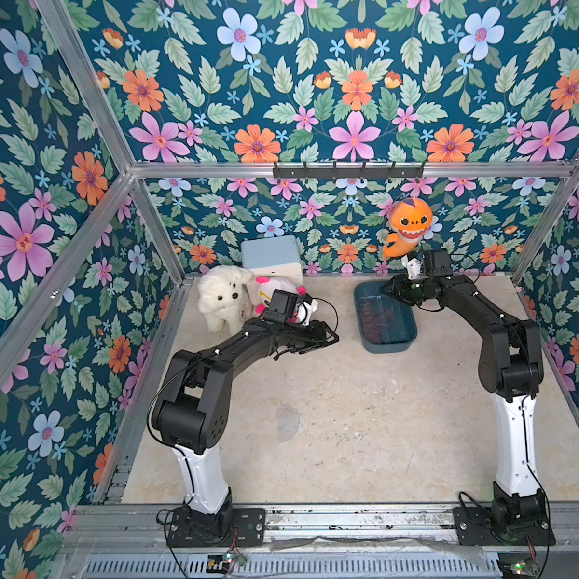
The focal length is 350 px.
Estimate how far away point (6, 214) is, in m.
0.62
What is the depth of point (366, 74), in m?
0.79
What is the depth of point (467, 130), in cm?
88.7
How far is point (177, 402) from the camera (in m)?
0.52
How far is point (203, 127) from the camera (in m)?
0.88
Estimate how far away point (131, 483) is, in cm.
81.3
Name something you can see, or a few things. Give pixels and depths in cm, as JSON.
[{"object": "black hook rail", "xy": [364, 172], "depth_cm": 93.9}]
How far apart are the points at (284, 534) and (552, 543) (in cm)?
55.5
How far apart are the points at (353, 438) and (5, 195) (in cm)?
85.8
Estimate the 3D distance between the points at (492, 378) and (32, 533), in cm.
91.3
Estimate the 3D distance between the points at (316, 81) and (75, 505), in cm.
108.7
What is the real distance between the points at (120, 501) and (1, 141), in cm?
75.4
